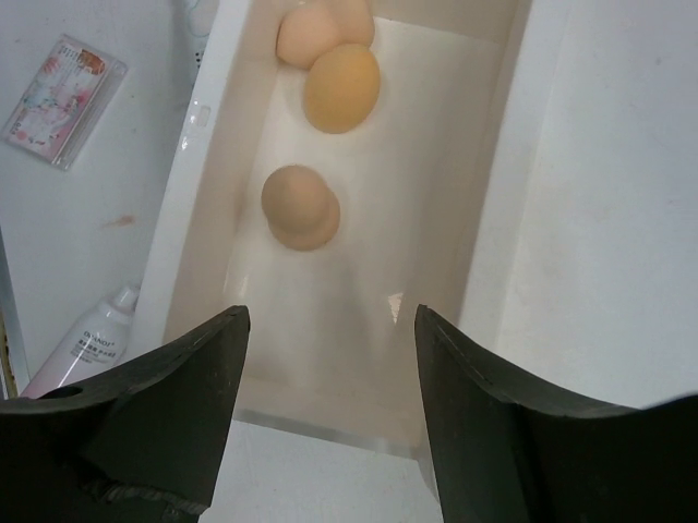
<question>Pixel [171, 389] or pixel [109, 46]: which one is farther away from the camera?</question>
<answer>Pixel [109, 46]</answer>
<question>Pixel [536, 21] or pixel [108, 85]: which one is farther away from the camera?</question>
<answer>Pixel [108, 85]</answer>
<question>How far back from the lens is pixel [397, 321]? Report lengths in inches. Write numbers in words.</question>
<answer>Nine inches</answer>
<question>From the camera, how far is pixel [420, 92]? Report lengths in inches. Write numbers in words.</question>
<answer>Ten inches</answer>
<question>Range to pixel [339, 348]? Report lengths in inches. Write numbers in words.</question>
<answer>Nine inches</answer>
